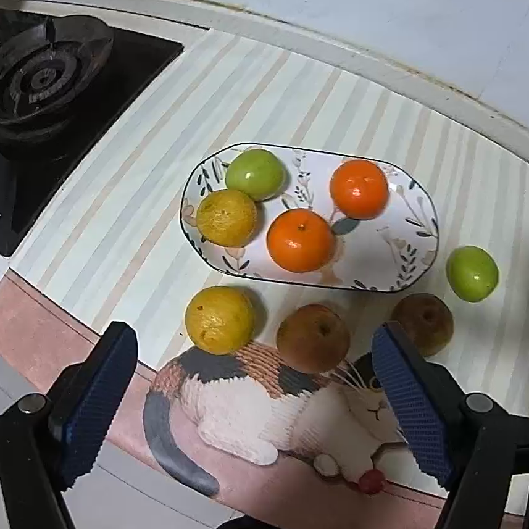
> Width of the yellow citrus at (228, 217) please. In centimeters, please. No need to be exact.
Somewhere near 6 centimeters.
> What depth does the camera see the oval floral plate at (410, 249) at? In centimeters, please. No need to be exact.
Around 39 centimeters.
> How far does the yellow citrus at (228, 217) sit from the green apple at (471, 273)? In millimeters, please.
Looks like 252 millimeters.
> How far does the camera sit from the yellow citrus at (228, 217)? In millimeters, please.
Around 345 millimeters.
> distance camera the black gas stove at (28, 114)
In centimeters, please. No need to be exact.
It's about 44 centimeters away.
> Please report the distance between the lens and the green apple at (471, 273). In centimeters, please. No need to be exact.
34 centimeters or so.
